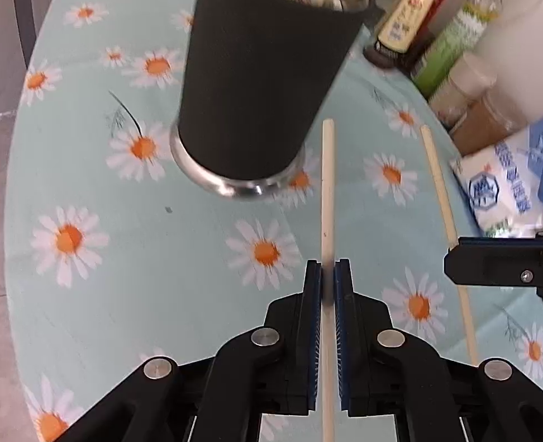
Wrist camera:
The distance between the lens and pixel (110,171) is 25 centimetres.
The scene depth at pixel (103,438) is 6 centimetres.
Looking through the camera, pixel (324,71) is about 19 centimetres away.
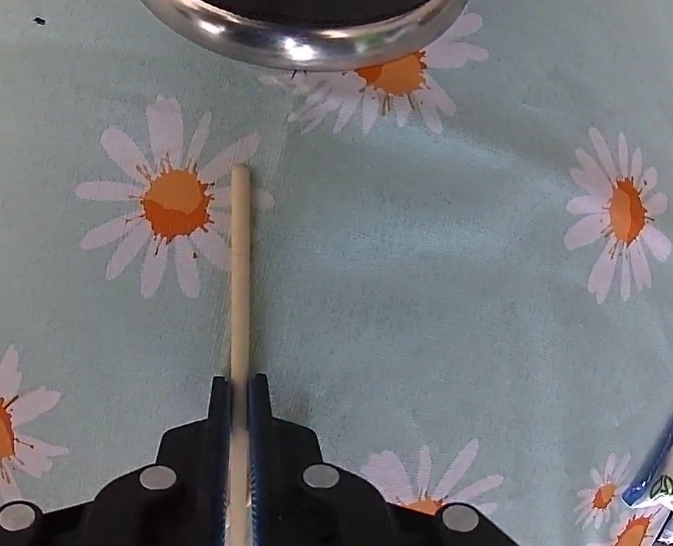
The distance between the lens and pixel (550,418) is 14 centimetres.
The scene depth at pixel (15,137) is 10 centimetres.
Looking through the camera, pixel (57,535) is about 6 centimetres away.
